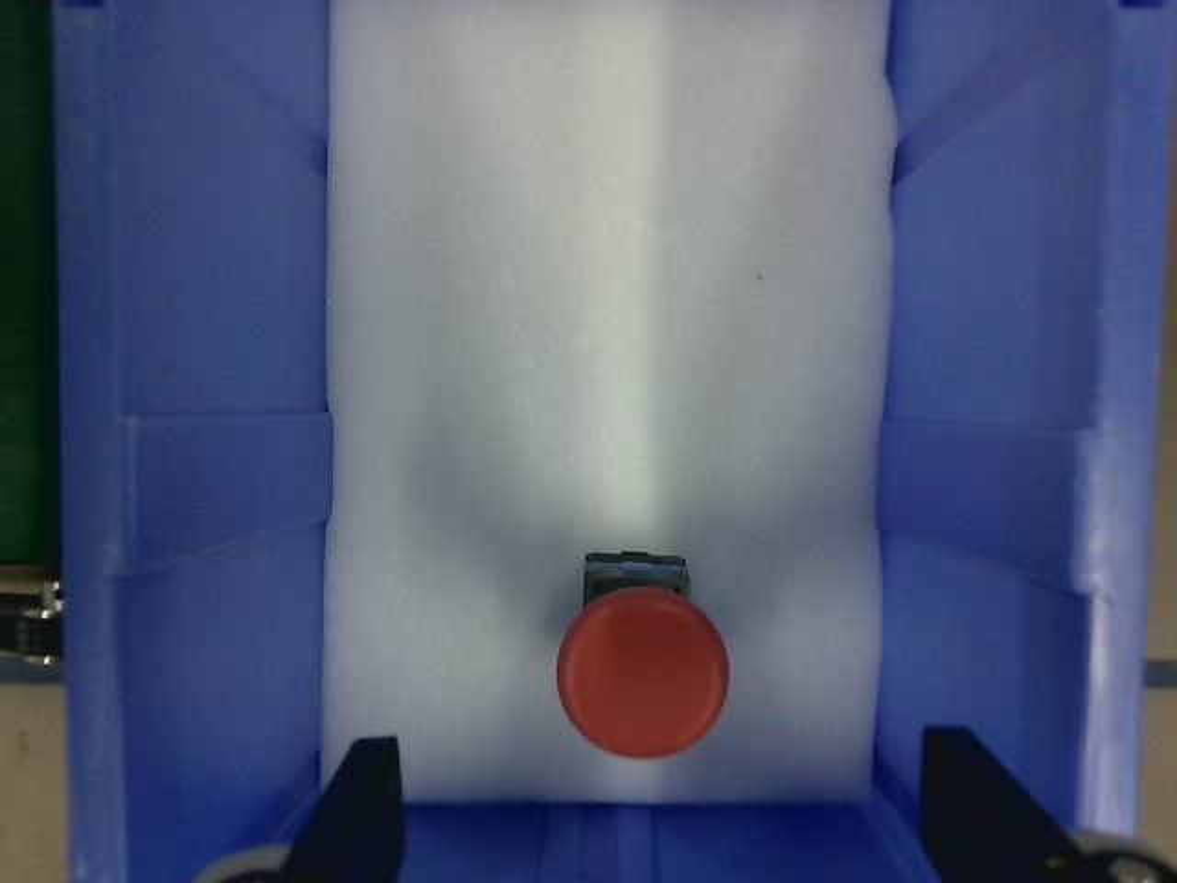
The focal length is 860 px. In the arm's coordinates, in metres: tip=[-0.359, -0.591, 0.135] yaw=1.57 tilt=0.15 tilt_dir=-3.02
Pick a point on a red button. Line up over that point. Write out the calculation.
Red button: at (644, 676)
Spot straight below the gripper: (649, 710)
Error right in the image ≈ -0.001 m
Error up in the image ≈ 0.007 m
Image right, in the arm's axes = (cos(yaw), sin(yaw)) = (cos(1.57), sin(1.57)) = (0.001, 1.000)
Image up, in the arm's axes = (-sin(yaw), cos(yaw)) = (-1.000, 0.001)
Move = error right · image right + error up · image up = -0.001 · (0.001, 1.000) + 0.007 · (-1.000, 0.001) = (-0.007, -0.001) m
Goal = tip + move = (-0.359, -0.591) + (-0.007, -0.001) = (-0.366, -0.592) m
Length of the move = √((-0.007)² + (-0.001)²) = 0.007 m
Lined up already (within 0.02 m)? 0.007 < 0.02, so yes
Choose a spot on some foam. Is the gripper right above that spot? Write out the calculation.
Foam: at (609, 276)
Spot straight below the gripper: (649, 710)
Error right in the image ≈ -0.007 m
Error up in the image ≈ 0.112 m
Image right, in the arm's axes = (cos(yaw), sin(yaw)) = (cos(1.57), sin(1.57)) = (0.001, 1.000)
Image up, in the arm's axes = (-sin(yaw), cos(yaw)) = (-1.000, 0.001)
Move = error right · image right + error up · image up = -0.007 · (0.001, 1.000) + 0.112 · (-1.000, 0.001) = (-0.112, -0.007) m
Goal = tip + move = (-0.359, -0.591) + (-0.112, -0.007) = (-0.471, -0.598) m
Length of the move = √((-0.112)² + (-0.007)²) = 0.112 m
Lined up (within 0.02 m)? 0.112 ≥ 0.02, so no
